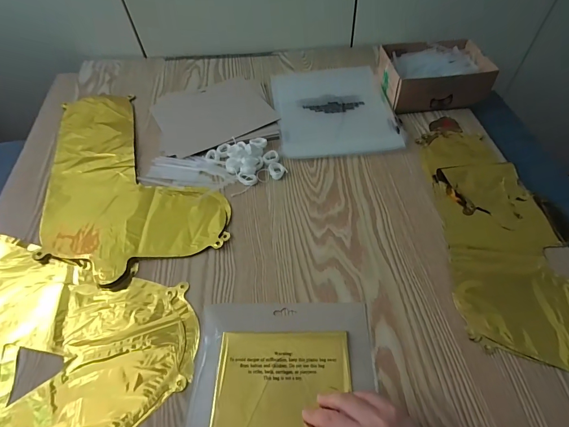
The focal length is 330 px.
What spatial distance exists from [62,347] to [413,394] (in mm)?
392

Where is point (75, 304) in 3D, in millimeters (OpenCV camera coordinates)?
(-252, 111, 425)

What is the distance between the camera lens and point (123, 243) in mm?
469

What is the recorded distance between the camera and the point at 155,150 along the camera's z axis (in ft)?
1.916

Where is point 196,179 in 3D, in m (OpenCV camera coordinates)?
(-0.139, -0.054, 0.543)

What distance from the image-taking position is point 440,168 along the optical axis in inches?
20.72

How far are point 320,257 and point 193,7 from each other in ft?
1.963

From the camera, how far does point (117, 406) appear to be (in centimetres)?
35.7

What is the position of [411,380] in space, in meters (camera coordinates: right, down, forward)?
(0.137, 0.179, 0.352)

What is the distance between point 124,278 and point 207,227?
0.122 metres

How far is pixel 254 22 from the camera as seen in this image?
2.444 feet

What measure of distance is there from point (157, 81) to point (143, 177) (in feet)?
0.904

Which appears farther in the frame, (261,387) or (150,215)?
(150,215)

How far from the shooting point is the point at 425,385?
34.8cm

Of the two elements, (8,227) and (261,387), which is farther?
(8,227)

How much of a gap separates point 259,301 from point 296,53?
0.597 meters

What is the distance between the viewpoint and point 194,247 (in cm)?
46.5

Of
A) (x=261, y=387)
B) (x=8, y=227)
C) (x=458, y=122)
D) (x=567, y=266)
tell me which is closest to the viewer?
(x=261, y=387)

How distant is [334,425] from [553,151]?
1404 millimetres

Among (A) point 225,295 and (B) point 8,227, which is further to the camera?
(B) point 8,227

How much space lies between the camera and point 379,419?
0.280 meters

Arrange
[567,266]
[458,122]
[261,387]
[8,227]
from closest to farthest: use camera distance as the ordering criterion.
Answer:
[261,387] < [567,266] < [8,227] < [458,122]

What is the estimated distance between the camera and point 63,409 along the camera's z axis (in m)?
0.360
